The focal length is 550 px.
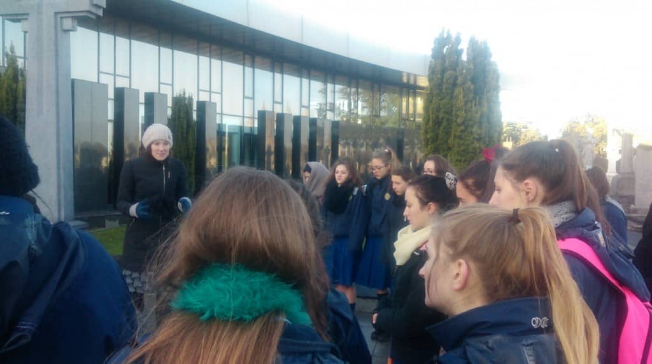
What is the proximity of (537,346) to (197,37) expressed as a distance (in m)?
19.4

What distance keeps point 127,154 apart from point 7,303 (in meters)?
14.7

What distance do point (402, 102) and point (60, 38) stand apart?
2298 centimetres

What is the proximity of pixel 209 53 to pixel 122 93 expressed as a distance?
5541 millimetres

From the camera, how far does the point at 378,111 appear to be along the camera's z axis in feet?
93.6

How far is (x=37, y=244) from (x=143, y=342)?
54cm

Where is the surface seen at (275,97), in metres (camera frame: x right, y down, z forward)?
(-2.13, -3.55, 22.97)

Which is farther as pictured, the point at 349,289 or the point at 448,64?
the point at 448,64

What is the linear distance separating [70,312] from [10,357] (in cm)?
20

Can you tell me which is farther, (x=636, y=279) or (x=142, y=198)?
(x=142, y=198)

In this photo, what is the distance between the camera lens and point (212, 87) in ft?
66.7

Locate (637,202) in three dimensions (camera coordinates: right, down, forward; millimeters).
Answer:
(10890, 724, 19125)

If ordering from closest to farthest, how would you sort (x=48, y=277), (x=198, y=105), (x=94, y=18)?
1. (x=48, y=277)
2. (x=94, y=18)
3. (x=198, y=105)

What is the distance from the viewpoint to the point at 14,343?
59.9 inches

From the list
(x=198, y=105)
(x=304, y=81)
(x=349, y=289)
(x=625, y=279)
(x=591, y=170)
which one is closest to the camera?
(x=625, y=279)

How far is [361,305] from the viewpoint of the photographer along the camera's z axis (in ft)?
23.8

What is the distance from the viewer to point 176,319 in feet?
4.26

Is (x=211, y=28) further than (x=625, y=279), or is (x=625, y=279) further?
(x=211, y=28)

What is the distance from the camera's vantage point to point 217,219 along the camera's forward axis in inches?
52.7

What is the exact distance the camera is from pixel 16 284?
1.51 m

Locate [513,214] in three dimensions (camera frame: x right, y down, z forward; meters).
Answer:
(0.59, 0.10, 1.71)

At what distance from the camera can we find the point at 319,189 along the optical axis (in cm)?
707

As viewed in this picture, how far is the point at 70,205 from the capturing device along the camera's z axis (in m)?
9.28
